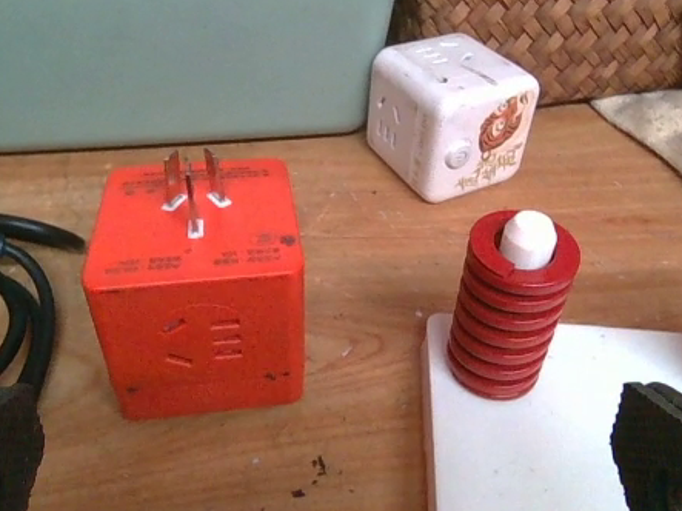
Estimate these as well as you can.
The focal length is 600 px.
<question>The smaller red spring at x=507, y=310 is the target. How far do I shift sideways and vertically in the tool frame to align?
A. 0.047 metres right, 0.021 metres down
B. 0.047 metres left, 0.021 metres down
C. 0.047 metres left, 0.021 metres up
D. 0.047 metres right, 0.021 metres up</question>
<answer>A</answer>
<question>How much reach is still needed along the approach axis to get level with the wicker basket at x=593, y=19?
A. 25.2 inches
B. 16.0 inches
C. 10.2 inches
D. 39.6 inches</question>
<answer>C</answer>
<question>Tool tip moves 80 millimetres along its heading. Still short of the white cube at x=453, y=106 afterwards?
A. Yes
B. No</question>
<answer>A</answer>
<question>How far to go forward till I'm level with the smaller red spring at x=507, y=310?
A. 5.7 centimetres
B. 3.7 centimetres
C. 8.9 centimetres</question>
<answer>A</answer>
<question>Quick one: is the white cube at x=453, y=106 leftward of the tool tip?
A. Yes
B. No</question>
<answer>B</answer>
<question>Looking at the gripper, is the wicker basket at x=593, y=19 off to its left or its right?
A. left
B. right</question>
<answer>B</answer>
